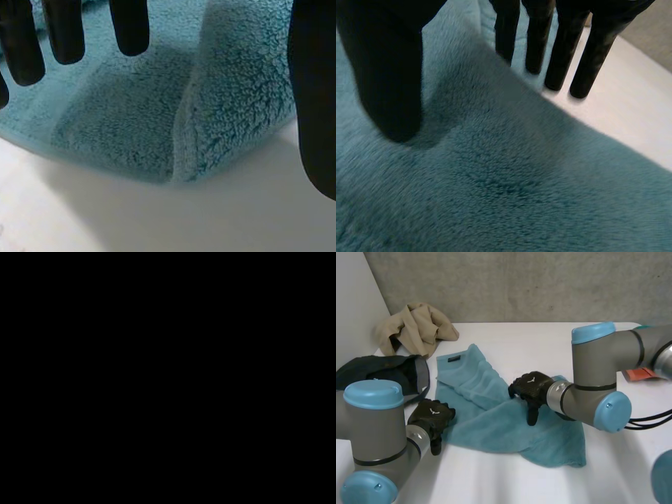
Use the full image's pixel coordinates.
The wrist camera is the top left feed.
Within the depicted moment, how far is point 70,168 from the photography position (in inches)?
7.46

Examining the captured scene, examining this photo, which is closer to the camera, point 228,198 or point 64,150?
point 228,198

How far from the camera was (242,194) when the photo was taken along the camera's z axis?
0.142 metres

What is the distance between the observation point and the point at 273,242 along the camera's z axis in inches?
5.09

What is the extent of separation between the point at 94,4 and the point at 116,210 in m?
0.155

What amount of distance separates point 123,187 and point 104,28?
0.380ft

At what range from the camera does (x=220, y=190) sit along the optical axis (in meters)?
0.147

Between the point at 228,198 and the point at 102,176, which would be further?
the point at 102,176

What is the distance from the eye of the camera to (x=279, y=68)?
144 millimetres

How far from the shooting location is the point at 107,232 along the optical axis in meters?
0.157

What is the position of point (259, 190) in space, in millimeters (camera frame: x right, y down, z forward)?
(32, 23, 140)

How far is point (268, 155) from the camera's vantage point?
0.147m

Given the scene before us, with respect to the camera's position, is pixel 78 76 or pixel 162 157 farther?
pixel 78 76

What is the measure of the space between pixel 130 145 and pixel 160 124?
0.65 inches

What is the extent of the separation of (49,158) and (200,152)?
9.3 cm

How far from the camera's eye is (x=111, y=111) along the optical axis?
0.197m

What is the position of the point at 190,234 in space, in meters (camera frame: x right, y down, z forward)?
(0.008, 0.039, 0.141)
